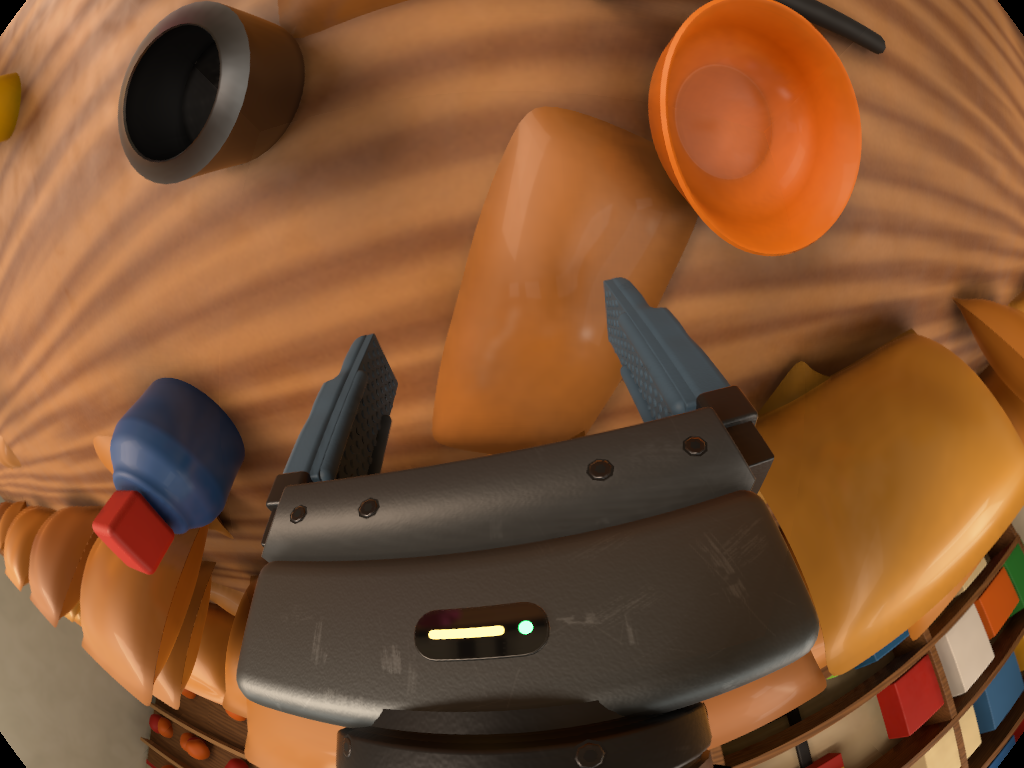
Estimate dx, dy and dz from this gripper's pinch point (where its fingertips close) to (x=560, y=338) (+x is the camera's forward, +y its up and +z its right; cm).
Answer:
(2.9, 0.2, 3.2)

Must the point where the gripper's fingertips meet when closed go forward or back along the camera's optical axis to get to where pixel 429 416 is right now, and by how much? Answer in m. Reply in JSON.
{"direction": "forward", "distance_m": 0.092}

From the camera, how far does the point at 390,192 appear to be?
0.513 feet

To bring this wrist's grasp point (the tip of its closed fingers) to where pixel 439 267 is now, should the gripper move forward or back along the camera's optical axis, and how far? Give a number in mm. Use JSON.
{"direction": "forward", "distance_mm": 31}

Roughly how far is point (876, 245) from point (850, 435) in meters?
0.156

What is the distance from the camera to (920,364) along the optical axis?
16.4cm

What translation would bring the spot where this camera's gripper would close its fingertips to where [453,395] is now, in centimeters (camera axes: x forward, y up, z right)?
(6.9, -2.8, -2.7)

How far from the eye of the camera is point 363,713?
0.113 feet

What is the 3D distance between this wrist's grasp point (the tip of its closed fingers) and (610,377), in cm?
8.8

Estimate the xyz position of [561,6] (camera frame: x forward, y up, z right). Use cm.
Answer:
(10.5, 16.9, 2.2)

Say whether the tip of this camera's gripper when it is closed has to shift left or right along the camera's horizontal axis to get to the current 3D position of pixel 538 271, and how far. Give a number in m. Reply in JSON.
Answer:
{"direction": "right", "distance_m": 0.020}

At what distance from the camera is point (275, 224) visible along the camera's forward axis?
0.513 ft

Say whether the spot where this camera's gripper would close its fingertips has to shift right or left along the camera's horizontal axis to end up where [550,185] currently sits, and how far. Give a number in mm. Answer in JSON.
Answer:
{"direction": "right", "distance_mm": 25}

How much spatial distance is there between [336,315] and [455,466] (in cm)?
16.2

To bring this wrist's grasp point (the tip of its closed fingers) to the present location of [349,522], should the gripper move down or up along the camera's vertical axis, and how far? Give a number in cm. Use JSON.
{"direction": "down", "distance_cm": 4.7}

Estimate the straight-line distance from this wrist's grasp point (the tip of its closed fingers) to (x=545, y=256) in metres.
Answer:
0.045

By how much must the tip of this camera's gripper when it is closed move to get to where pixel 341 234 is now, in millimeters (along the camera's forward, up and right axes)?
(14, 55, -79)

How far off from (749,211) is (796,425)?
0.156 meters

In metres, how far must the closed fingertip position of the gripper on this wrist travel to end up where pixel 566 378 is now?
0.062

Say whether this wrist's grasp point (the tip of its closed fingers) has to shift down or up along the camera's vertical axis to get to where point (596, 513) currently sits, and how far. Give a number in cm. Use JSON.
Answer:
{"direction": "down", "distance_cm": 4.1}
